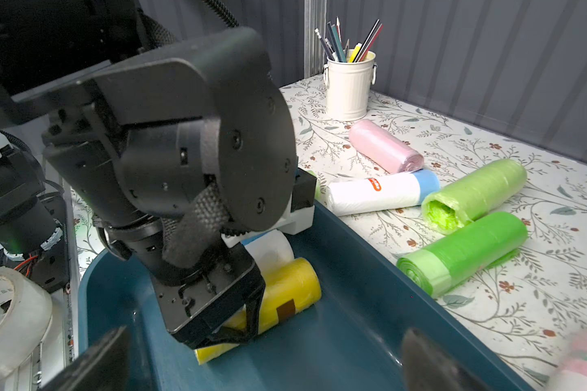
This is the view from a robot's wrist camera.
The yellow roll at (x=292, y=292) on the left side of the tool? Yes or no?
No
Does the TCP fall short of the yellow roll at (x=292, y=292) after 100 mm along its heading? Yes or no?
Yes
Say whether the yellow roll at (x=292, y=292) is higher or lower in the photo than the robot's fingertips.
Higher
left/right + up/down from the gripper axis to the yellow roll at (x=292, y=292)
Right by 21 mm, down by 112 mm
